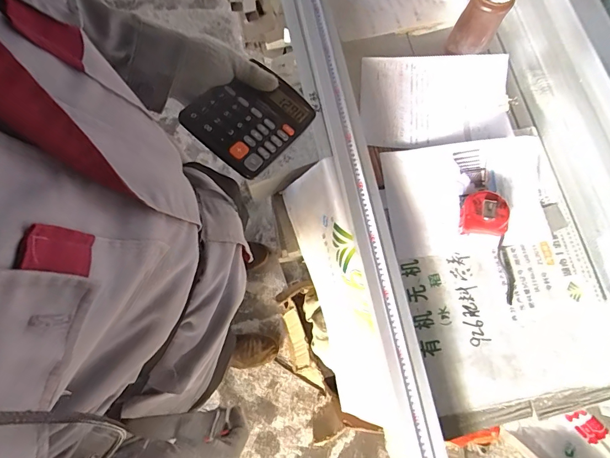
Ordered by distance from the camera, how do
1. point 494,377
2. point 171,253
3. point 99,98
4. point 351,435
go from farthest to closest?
point 351,435, point 494,377, point 171,253, point 99,98

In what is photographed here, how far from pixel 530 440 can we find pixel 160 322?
4.200 ft

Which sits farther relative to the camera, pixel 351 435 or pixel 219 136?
pixel 351 435

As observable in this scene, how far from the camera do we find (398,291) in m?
0.679

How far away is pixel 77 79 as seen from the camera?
24.1 centimetres

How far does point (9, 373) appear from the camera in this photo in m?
0.180

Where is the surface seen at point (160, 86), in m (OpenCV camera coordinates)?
(-0.168, -0.165, 0.465)

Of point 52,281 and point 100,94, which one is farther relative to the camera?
point 100,94

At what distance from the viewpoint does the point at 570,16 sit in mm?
783

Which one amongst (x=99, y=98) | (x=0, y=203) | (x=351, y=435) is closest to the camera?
(x=0, y=203)

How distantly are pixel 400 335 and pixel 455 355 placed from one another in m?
0.118

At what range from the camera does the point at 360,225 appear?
726 mm

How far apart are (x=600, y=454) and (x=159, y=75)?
4.878ft

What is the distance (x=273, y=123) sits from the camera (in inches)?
20.04

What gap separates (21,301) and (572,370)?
0.801 metres

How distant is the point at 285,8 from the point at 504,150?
567 millimetres

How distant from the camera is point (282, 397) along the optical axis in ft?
4.022

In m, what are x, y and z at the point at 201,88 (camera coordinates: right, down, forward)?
(-0.123, -0.167, 0.476)

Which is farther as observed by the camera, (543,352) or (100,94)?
(543,352)

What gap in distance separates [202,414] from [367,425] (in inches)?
25.75

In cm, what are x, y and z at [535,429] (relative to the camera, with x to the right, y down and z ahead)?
(68.3, 59.3, 118.8)

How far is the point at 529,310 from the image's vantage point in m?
0.719

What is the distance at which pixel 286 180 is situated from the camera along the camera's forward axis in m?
0.913
